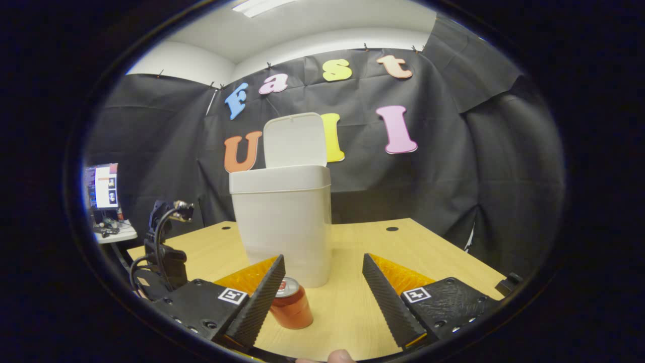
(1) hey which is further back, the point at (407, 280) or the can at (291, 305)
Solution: Probably the can at (291, 305).
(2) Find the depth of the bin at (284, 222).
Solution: The camera is 26.2 centimeters from the bin at (284, 222).
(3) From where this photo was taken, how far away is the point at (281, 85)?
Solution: About 87.1 centimeters.
